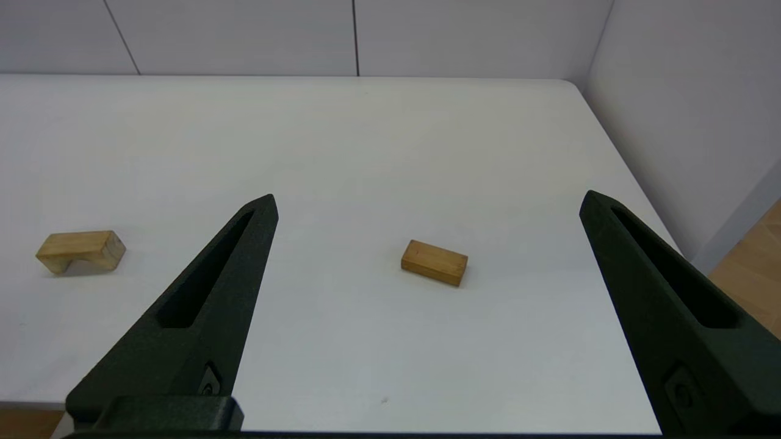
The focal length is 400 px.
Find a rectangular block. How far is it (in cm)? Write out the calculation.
Location: (434, 261)
Edge pixels: (404, 253), (464, 272)
Span in pixels = √((464 - 404)² + (272 - 253)²) = 63 px
Physical span ≈ 5.7 cm
Depth = focal length × physical span / span in pixels = 400 × 5.7 / 63 = 36.2 cm
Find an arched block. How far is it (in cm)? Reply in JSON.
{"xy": [79, 250], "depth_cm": 36.7}
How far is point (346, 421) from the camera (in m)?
0.282
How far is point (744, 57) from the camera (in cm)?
33.5
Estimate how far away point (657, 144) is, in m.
0.447
